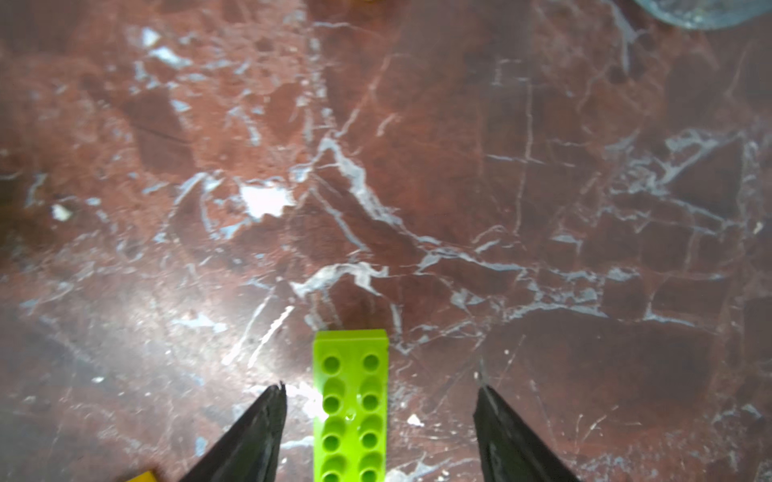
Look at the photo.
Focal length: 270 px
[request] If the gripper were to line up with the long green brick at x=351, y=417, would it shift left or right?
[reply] Pretty sure it's left.
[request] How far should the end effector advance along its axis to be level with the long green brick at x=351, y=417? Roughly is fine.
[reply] About 1cm.
